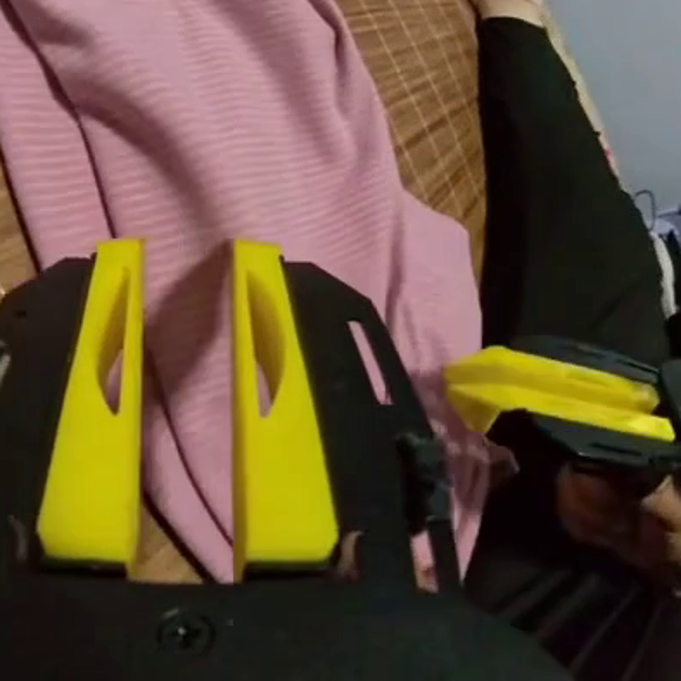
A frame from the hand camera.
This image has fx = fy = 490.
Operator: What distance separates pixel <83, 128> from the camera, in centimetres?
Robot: About 22.5 centimetres.
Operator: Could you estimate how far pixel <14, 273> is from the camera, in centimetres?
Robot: About 20.2 centimetres.
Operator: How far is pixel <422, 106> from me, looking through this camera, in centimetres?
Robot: About 56.1 centimetres.
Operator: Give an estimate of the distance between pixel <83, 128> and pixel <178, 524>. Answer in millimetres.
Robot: About 232 millimetres.
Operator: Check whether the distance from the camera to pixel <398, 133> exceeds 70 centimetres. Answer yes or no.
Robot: No.
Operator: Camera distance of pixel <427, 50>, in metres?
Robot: About 0.606 metres.
